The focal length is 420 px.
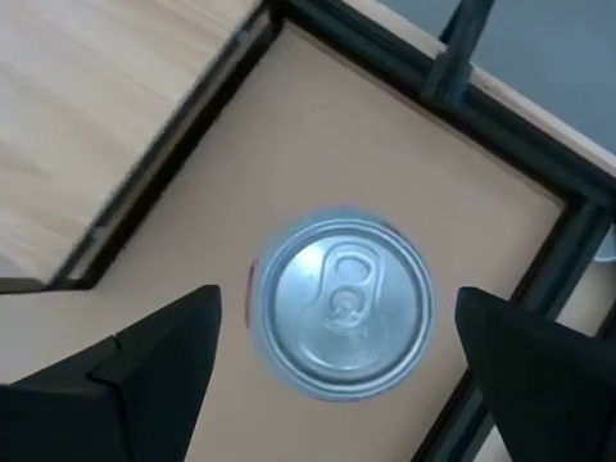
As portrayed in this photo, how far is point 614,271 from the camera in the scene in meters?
0.258

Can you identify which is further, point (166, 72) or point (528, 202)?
point (528, 202)

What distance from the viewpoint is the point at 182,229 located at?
0.813ft

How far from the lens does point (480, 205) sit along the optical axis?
259 millimetres

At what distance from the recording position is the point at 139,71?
212 millimetres

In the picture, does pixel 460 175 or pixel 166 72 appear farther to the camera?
pixel 460 175

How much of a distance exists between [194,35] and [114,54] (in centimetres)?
4.2

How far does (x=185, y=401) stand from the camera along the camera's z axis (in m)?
0.082

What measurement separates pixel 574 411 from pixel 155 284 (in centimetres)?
22.1

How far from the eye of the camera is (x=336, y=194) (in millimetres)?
255

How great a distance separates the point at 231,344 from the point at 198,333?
0.161 m

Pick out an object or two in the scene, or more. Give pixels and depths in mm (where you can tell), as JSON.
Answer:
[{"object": "silver-and-white Coke can", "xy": [339, 302]}, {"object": "black frame rail", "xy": [555, 270], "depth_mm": 252}]

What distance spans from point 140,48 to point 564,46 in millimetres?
263

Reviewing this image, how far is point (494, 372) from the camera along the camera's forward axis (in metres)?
0.089

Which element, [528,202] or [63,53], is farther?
[528,202]

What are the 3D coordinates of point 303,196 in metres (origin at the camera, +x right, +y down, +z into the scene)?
(-0.003, -0.021, 0.254)

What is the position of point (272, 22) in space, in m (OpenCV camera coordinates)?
(-0.021, -0.124, 0.247)

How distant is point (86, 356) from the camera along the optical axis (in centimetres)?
6.6
